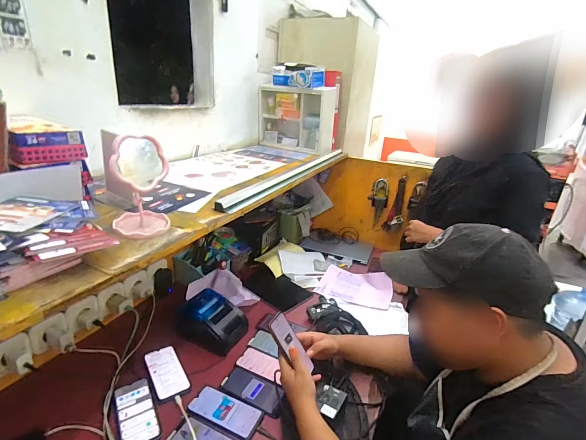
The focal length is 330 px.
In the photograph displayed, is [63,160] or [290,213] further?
[290,213]

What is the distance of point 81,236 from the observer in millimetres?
496

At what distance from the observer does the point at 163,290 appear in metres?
1.049

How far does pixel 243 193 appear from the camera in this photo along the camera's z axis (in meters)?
0.812

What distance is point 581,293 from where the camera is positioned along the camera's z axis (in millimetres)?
2054

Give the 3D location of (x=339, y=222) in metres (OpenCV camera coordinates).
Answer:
(0.241, 0.013, 1.678)

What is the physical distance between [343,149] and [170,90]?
86.3 centimetres

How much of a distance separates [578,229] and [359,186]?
45.20 inches

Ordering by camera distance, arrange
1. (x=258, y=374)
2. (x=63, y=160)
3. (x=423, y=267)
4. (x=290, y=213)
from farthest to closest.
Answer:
(x=290, y=213), (x=258, y=374), (x=63, y=160), (x=423, y=267)

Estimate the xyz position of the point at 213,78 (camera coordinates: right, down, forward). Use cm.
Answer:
(-30.7, -54.5, 125.6)

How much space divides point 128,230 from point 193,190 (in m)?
0.257

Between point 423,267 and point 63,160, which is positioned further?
point 63,160

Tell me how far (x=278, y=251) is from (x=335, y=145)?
608 millimetres

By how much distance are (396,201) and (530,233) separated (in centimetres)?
62.8

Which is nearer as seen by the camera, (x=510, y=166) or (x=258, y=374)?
(x=258, y=374)

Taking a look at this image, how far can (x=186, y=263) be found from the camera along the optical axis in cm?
116.9

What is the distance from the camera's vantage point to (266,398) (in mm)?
781

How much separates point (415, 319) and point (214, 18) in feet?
3.988

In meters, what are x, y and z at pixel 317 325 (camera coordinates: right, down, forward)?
(0.077, 0.325, 1.007)

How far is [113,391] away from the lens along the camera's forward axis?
76.1 centimetres

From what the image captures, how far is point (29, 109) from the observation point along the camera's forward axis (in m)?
0.729

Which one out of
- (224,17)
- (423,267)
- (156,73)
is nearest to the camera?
(423,267)

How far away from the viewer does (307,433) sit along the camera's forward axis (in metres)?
0.639
